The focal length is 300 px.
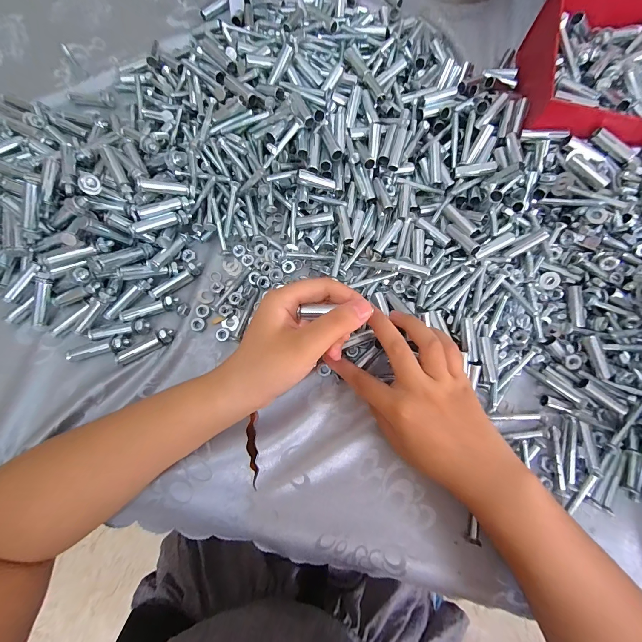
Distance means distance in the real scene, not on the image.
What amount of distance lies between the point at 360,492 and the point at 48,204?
38.2 cm

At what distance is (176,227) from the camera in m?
0.296

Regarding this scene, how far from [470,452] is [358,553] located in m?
0.127

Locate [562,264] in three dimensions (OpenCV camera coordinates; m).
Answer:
(0.236, -0.055, 0.293)

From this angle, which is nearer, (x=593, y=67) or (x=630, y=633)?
(x=630, y=633)

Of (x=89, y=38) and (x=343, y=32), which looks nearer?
(x=343, y=32)

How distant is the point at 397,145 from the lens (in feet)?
0.972

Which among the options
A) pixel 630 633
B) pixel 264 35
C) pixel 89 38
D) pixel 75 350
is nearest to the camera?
pixel 630 633

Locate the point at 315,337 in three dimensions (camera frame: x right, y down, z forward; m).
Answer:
(-0.004, 0.011, 0.193)

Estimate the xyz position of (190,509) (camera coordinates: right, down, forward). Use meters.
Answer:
(-0.112, 0.161, 0.256)

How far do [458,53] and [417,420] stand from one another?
0.442 meters

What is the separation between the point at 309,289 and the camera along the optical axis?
0.220 m

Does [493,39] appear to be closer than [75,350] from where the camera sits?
No

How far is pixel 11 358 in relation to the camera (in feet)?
0.923

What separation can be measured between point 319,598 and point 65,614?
3.301ft

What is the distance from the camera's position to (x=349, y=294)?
0.224m

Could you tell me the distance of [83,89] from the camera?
0.359 meters

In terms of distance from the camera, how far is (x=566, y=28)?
30.6 cm

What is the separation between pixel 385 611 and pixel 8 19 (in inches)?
34.34

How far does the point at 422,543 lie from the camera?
0.249m

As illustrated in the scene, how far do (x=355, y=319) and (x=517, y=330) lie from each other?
7.13 inches

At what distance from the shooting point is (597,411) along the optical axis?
270 millimetres

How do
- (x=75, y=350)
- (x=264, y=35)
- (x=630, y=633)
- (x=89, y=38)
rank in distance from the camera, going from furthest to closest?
(x=89, y=38) → (x=264, y=35) → (x=75, y=350) → (x=630, y=633)
